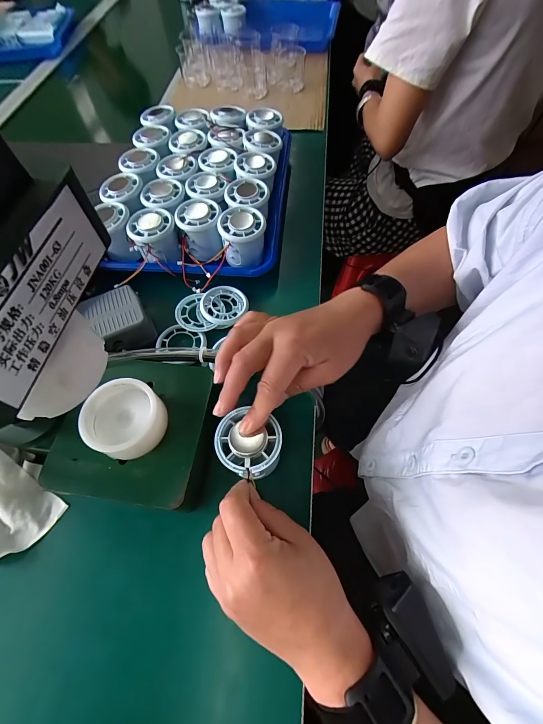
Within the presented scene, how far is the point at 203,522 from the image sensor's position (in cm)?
27.9

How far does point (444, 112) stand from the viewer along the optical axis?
57.1cm

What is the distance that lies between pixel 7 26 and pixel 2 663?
50.41 inches

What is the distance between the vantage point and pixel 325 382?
0.863ft

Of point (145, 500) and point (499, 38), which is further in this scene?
point (499, 38)

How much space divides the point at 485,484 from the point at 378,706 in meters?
0.142

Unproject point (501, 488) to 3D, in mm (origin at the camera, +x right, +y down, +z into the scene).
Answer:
(134, 74, 184)

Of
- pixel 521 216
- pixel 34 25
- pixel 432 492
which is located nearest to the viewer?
pixel 432 492

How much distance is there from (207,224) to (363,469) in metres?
0.327

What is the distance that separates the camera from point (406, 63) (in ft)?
1.697

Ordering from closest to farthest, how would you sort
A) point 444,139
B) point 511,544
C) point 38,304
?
point 38,304, point 511,544, point 444,139

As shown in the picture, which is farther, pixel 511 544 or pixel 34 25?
pixel 34 25

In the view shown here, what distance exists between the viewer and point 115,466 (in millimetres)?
260

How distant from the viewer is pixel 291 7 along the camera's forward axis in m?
0.867

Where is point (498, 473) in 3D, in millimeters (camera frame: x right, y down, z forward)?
(139, 68, 193)

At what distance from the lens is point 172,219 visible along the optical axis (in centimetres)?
38.2

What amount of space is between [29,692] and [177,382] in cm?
25.2

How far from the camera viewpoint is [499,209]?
28.7 cm

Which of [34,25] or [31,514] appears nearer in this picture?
[31,514]

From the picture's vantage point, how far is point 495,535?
17.3cm

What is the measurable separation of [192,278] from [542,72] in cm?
75.5

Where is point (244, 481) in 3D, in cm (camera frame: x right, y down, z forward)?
(-2.2, 9.8, 25.9)

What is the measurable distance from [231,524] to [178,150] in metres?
0.488
